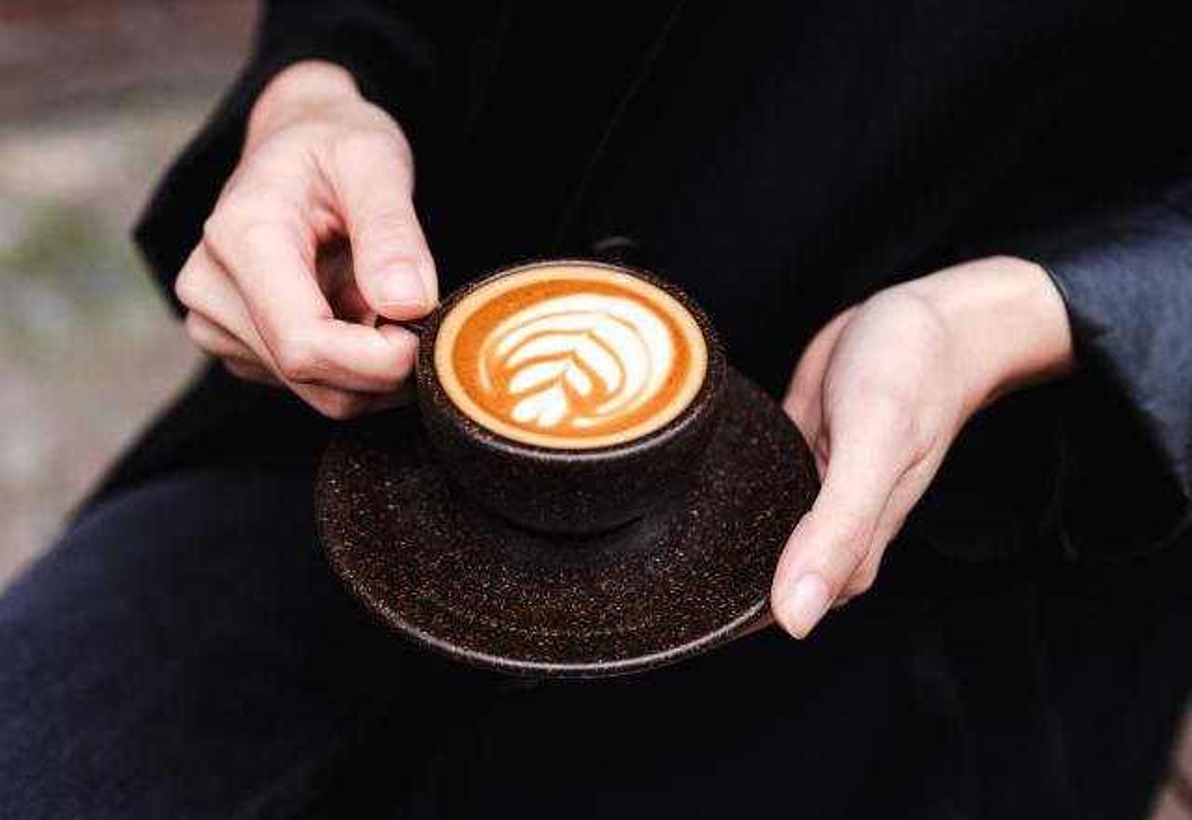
whats closer to the camera the brown saucer at pixel (x=565, y=580) or pixel (x=392, y=658) That would be the brown saucer at pixel (x=565, y=580).
From this vantage point, how far off is the brown coffee cup at pixel (x=567, y=468)? The camera is 449 millimetres from the brown coffee cup at pixel (x=567, y=468).
please estimate depth for the espresso cup at pixel (x=570, y=390) Looks like 485 millimetres.
How much distance separates the camera from pixel (x=606, y=642)? Approximately 442 millimetres.
Is pixel (x=909, y=321) less than 800 millimetres out from the lens? yep
